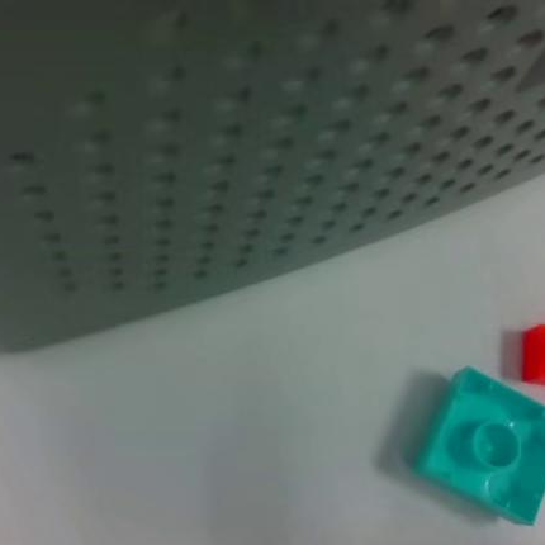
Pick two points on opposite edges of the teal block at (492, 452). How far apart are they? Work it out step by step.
Real size ≈ 3.3 cm
Edges: (469, 498), (522, 394)
Size in the image = √((522 − 469)² + (498 − 394)²) = 117 px
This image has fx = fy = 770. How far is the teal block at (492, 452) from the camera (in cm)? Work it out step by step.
Depth = focal length × real size / size in the image = 770 × 3.3 / 117 = 21.7 cm
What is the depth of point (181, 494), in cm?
21.3
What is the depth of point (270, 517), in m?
0.213
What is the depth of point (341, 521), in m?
0.214
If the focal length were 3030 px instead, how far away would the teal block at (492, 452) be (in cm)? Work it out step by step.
Depth = focal length × real size / size in the image = 3030 × 3.3 / 117 = 85.5 cm
